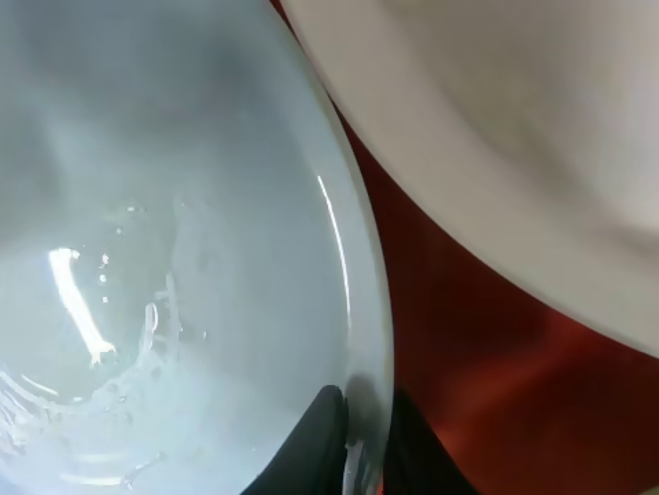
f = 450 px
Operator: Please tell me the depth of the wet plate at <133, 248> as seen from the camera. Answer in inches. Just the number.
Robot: 4.3
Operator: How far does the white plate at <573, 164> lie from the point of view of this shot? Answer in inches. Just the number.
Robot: 2.9
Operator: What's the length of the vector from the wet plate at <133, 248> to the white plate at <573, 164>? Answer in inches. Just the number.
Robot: 3.8
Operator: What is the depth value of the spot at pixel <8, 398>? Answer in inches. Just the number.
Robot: 5.1
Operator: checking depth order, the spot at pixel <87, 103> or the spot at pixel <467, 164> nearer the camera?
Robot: spot at pixel <467, 164>
